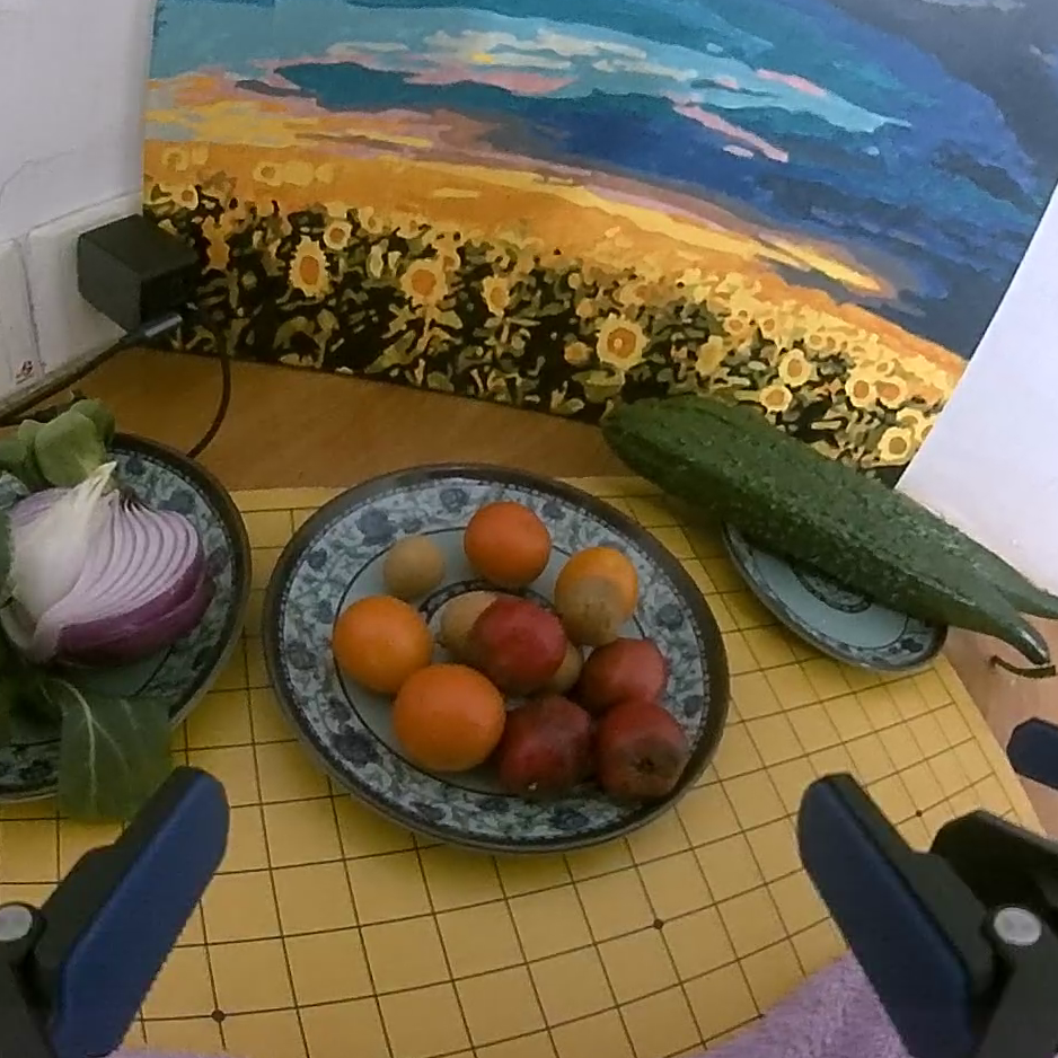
The distance between the lens and the fruit plate at (327,567) is 10 in.
The distance between the lens and the sunflower painting is 11 in.
The distance between the lens and the red apple at (623,670) is 9 in.
